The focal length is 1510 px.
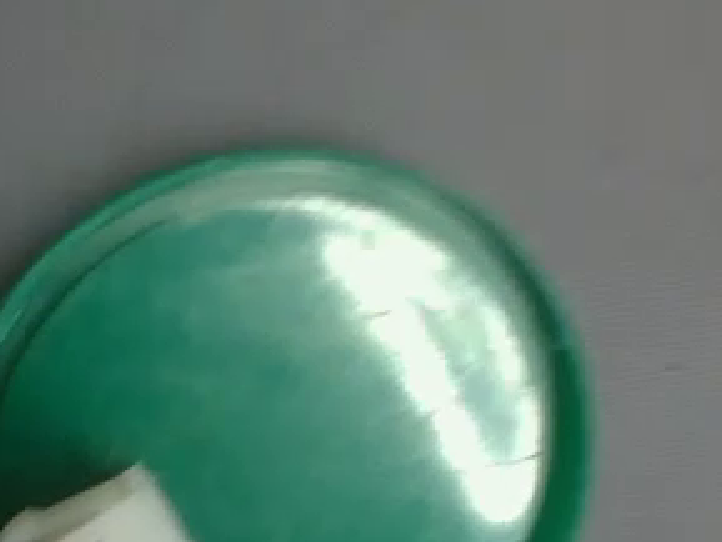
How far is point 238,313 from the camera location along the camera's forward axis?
201 mm

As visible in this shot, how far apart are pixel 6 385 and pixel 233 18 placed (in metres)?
0.055

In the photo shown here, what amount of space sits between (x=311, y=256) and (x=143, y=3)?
39mm

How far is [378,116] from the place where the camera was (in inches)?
7.91

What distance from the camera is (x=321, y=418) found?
20.7 centimetres

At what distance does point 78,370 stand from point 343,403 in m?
0.036

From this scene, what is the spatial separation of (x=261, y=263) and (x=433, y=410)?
0.033 m

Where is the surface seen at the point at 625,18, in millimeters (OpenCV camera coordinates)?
(35, -33, 206)

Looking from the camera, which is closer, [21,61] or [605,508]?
[21,61]

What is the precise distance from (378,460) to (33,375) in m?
0.049

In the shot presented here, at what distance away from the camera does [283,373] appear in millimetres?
204

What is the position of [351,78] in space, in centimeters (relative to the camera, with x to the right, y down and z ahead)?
(-0.1, -2.5, 19.9)

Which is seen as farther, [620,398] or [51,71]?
[620,398]

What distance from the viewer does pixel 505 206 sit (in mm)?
209

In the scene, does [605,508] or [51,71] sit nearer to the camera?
[51,71]

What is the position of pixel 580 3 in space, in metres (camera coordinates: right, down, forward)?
(0.029, -0.035, 0.204)

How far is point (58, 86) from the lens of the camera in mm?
189

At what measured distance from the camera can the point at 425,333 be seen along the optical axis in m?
0.208

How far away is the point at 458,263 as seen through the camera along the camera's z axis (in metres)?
0.206

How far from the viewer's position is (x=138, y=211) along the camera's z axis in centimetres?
19.3

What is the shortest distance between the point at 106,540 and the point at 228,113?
57mm
